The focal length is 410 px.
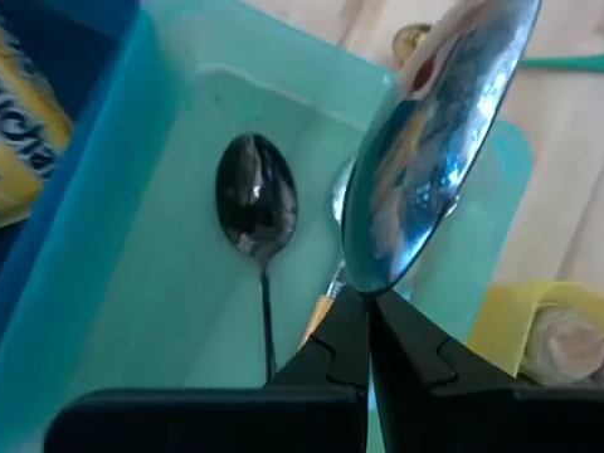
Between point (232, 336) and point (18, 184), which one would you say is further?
point (232, 336)

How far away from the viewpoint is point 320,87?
0.221 meters

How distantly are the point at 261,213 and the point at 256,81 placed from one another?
0.079m

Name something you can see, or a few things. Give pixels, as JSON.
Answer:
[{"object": "silver bowl", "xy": [439, 150]}]

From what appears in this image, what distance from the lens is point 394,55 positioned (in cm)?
24.3

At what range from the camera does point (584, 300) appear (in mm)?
192

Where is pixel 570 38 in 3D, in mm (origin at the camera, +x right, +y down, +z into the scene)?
(177, -124, 256)

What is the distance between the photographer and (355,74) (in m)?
0.197

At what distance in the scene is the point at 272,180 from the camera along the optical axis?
0.220m

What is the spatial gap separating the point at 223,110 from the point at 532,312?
0.198 metres

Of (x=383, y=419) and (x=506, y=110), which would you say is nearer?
(x=383, y=419)

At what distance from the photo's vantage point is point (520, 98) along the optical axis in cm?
25.3

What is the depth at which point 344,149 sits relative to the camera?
0.243 metres

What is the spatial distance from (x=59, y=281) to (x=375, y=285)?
0.164m

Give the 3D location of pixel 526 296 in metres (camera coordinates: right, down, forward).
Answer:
(0.111, 0.035, 0.193)

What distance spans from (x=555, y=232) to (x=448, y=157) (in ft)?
0.735

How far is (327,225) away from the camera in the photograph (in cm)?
24.1

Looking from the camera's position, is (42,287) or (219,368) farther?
(219,368)
